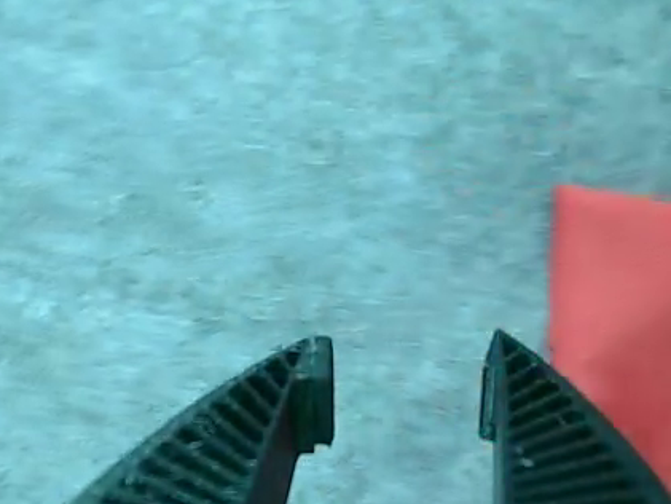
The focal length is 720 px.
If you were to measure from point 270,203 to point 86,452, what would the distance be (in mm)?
83

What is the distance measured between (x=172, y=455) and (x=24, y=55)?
0.121m

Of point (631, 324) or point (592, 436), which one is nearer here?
point (592, 436)

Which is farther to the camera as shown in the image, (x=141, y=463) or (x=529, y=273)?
(x=529, y=273)

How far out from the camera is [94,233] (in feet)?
0.604

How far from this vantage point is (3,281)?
0.619 ft

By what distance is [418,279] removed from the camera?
0.179m

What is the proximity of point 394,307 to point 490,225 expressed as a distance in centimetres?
3.1

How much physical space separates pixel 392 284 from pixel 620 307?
55mm

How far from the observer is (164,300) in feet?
0.610

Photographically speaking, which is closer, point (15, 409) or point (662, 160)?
point (662, 160)

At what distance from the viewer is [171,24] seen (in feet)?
0.564

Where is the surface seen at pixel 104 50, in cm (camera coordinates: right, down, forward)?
(-5.6, -4.9, 17.5)

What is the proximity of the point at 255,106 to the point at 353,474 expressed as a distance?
97 millimetres

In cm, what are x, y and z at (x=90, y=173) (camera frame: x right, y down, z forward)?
(-6.1, -2.0, 18.1)

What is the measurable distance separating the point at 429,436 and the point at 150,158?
9.9cm

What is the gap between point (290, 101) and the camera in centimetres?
17.3

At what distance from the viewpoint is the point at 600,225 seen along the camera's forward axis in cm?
17.2

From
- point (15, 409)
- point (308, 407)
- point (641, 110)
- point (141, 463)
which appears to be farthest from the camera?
point (15, 409)

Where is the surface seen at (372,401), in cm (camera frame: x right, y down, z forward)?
(0.9, 3.8, 18.6)

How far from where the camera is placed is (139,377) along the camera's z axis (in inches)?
7.50

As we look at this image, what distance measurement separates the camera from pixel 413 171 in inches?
6.85

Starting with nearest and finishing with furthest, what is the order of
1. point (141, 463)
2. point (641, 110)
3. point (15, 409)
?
point (141, 463), point (641, 110), point (15, 409)
